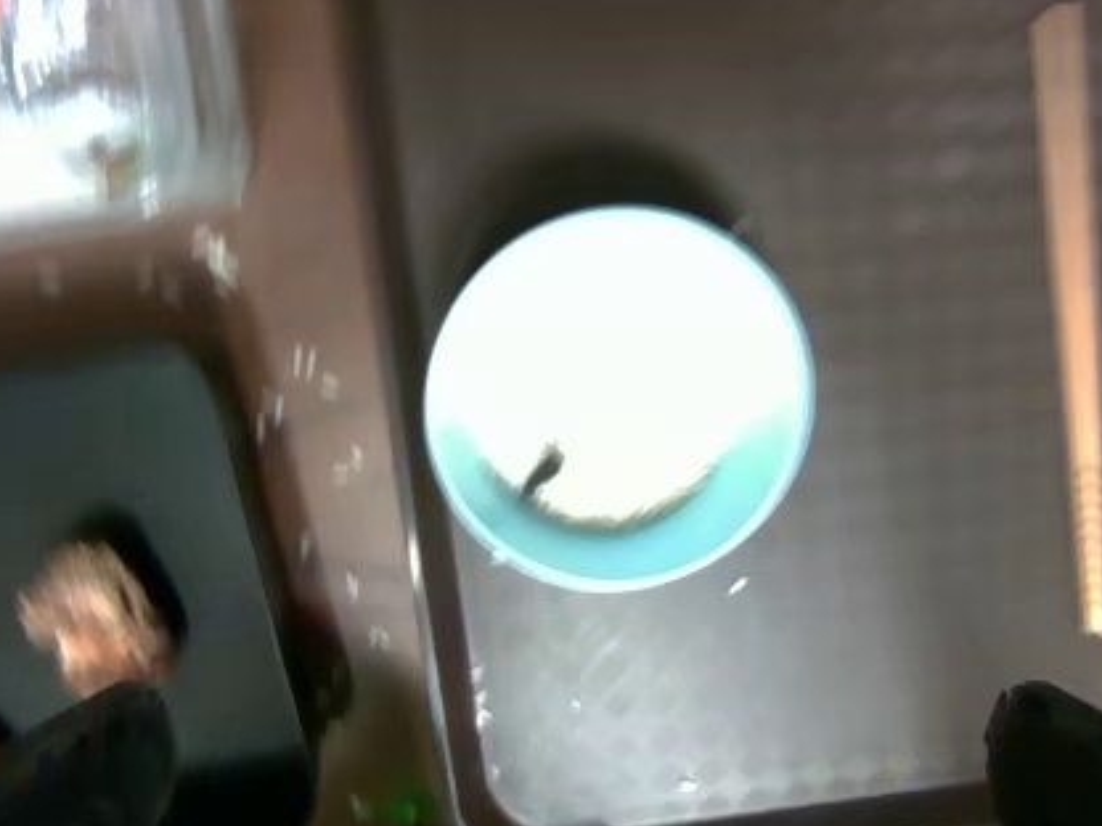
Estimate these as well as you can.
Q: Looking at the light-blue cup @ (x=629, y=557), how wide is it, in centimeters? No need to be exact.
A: 13
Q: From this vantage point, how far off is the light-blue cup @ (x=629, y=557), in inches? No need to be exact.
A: 12
